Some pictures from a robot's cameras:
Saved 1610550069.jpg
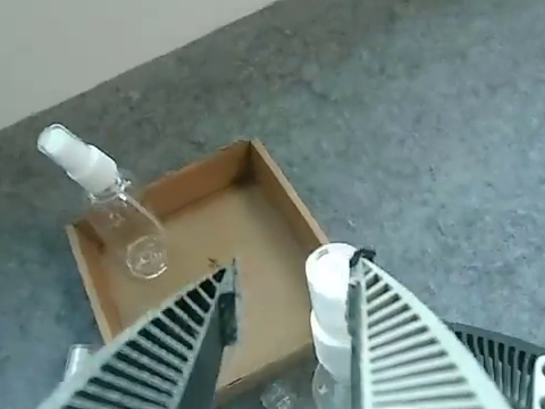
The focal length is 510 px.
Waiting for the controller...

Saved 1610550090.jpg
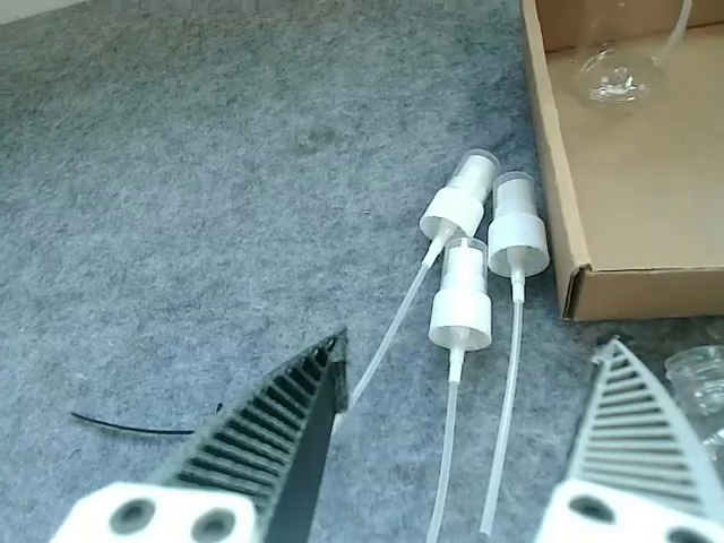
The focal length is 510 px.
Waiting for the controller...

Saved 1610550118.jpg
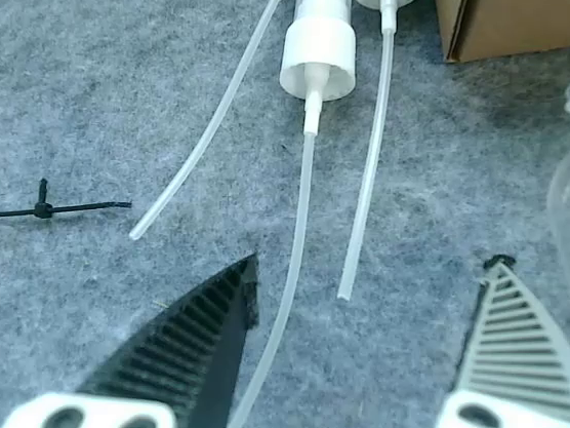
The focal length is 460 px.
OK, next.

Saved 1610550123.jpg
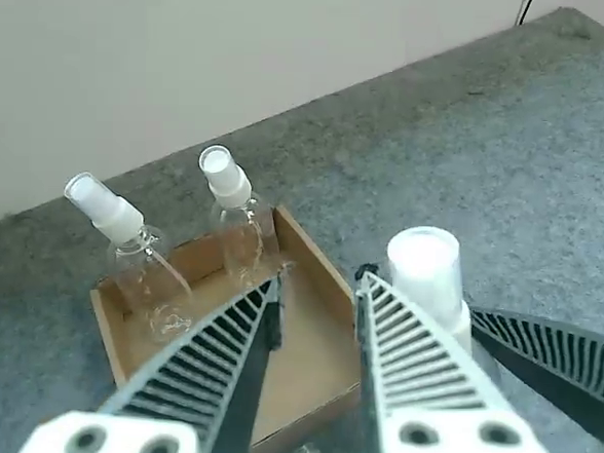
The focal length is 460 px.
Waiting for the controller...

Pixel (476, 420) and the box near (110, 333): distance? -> about 0.27 m
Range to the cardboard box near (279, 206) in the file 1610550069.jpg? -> about 0.38 m
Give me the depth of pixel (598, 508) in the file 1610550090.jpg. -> about 0.07 m
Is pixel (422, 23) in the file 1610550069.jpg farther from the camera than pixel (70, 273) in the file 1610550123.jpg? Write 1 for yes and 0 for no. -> 1
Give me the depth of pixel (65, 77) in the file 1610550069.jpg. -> about 0.47 m
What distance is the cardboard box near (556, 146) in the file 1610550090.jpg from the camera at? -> about 0.18 m
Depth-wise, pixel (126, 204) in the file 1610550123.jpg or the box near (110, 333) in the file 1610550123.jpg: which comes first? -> pixel (126, 204) in the file 1610550123.jpg
